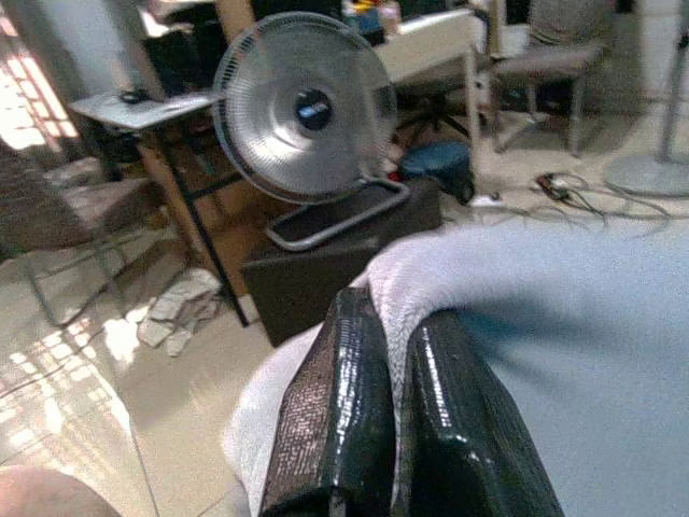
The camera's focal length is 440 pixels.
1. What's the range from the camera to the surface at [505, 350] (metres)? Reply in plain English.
The depth of the surface at [505, 350] is 0.099 metres.
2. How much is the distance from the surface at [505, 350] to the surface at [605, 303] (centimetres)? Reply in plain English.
Measured point to point, the surface at [505, 350] and the surface at [605, 303] are 2.7 centimetres apart.
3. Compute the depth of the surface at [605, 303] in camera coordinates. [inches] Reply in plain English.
The z-distance from the camera to the surface at [605, 303] is 4.0 inches.
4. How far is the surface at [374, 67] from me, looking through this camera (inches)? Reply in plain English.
In this image, the depth of the surface at [374, 67] is roughly 40.7 inches.
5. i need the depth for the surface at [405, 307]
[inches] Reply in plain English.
From where the picture was taken, the surface at [405, 307] is about 3.0 inches away.
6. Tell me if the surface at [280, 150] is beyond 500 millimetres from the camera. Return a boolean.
true
